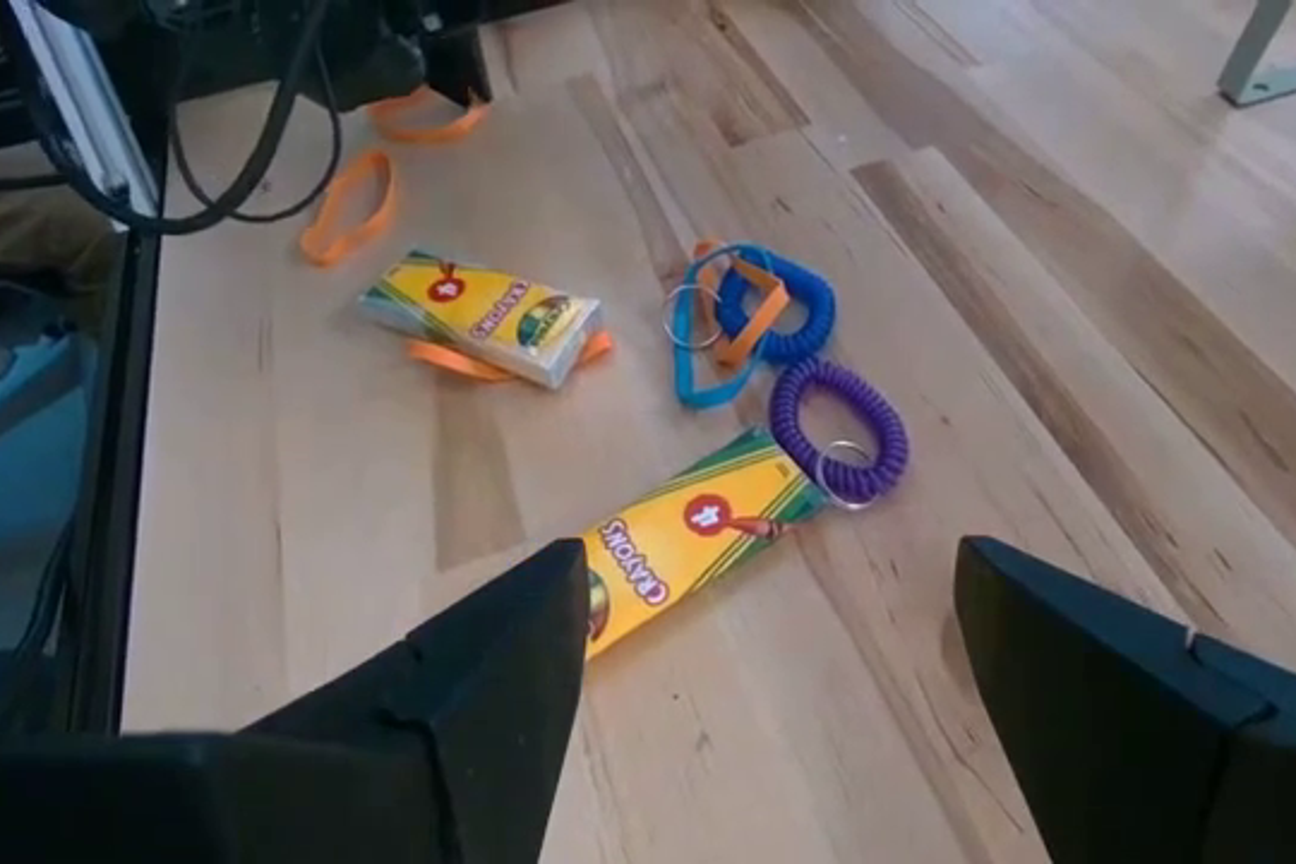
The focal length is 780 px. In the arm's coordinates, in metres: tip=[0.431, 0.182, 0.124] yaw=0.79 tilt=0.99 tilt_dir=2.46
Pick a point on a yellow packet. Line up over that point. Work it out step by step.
Yellow packet: pixel (716, 514)
Spot straight below the gripper: (824, 772)
Error right in the image ≈ -0.029 m
Error up in the image ≈ 0.076 m
Image right, in the arm's axes = (cos(yaw), sin(yaw)) = (cos(0.79), sin(0.79)) = (0.704, 0.710)
Image up, in the arm's axes = (-sin(yaw), cos(yaw)) = (-0.710, 0.704)
Move = error right × image right + error up × image up = -0.029 × (0.704, 0.710) + 0.076 × (-0.710, 0.704) = (-0.074, 0.033) m
Goal = tip + move = (0.431, 0.182) + (-0.074, 0.033) = (0.357, 0.215) m
Distance to move = √((-0.074)² + 0.033²) = 0.081 m
Lined up to begin with (within 0.02 m)? 0.081 ≥ 0.02, so no
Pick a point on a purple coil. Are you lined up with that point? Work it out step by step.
Purple coil: pixel (855, 481)
Spot straight below the gripper: (824, 772)
Error right in the image ≈ 0.017 m
Error up in the image ≈ 0.090 m
Image right, in the arm's axes = (cos(yaw), sin(yaw)) = (cos(0.79), sin(0.79)) = (0.704, 0.710)
Image up, in the arm's axes = (-sin(yaw), cos(yaw)) = (-0.710, 0.704)
Move = error right × image right + error up × image up = 0.017 × (0.704, 0.710) + 0.090 × (-0.710, 0.704) = (-0.052, 0.075) m
Goal = tip + move = (0.431, 0.182) + (-0.052, 0.075) = (0.379, 0.257) m
Distance to move = √((-0.052)² + 0.075²) = 0.091 m
Lined up (within 0.02 m)? 0.091 ≥ 0.02, so no
